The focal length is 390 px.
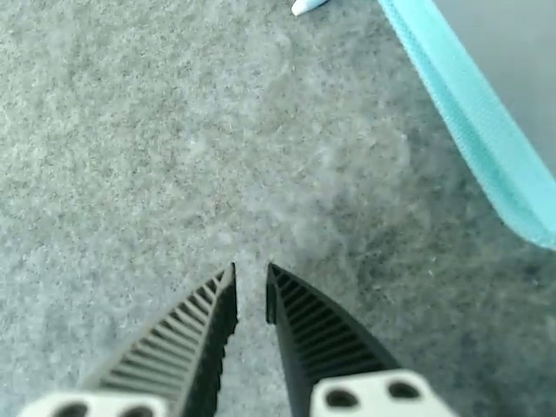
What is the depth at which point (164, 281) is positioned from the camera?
164 mm

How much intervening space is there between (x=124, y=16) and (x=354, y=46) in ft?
0.397

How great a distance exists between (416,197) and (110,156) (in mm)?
137

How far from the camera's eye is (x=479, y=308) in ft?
0.416

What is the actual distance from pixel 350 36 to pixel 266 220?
8.1cm

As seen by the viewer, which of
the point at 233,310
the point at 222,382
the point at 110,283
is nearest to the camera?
the point at 233,310

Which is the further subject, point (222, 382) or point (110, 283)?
point (110, 283)

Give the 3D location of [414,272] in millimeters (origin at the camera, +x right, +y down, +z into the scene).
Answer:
(47, 22, 134)

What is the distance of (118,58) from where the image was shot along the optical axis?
0.640 feet

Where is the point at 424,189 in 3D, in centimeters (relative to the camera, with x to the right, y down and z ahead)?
(5.2, -0.7, 13.8)

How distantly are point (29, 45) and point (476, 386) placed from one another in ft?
0.875

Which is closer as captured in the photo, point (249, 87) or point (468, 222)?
point (468, 222)

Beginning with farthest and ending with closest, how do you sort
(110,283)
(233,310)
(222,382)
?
(110,283) → (222,382) → (233,310)

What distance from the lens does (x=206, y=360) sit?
0.290 ft

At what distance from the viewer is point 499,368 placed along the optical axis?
0.402ft

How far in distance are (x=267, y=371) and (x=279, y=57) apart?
125 millimetres

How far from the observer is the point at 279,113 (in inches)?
6.34

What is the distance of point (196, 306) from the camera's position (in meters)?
0.106

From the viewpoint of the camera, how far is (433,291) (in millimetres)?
131

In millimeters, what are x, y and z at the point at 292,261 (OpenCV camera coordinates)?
(6, 20, 148)

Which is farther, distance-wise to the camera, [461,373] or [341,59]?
[341,59]

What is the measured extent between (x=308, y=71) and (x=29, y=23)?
0.174 meters

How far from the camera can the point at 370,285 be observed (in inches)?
5.42
